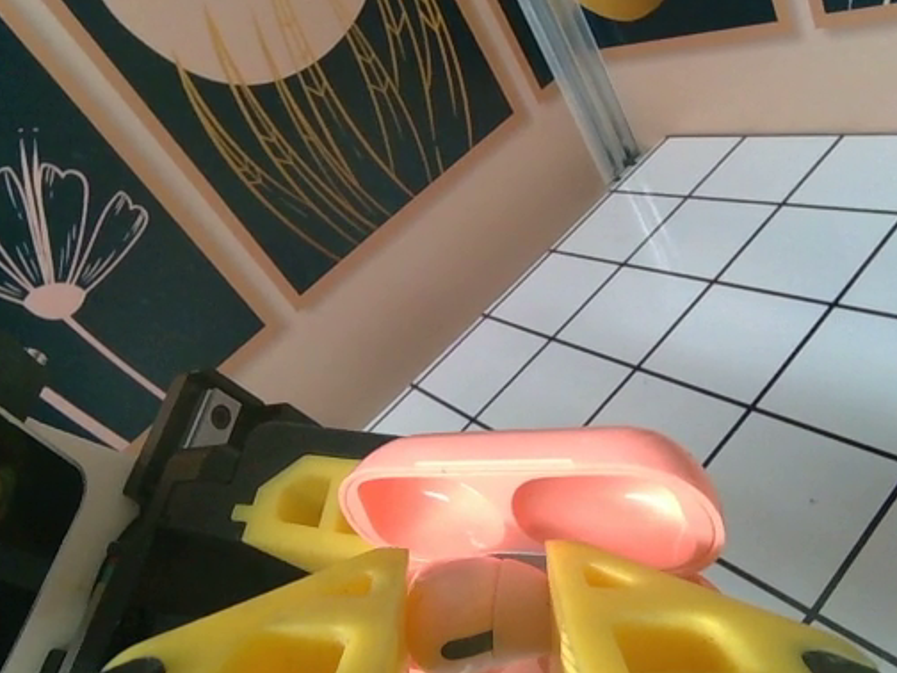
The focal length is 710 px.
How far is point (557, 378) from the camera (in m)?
0.569
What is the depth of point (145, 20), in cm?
56.4
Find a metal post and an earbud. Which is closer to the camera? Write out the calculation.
Metal post: at (557, 25), depth ≈ 75.2 cm
Earbud: at (488, 622), depth ≈ 8.7 cm
Comparison: 8.7 < 75.2
Answer: earbud
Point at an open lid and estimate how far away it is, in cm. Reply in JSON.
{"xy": [533, 504], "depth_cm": 10.3}
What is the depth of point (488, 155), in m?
0.760
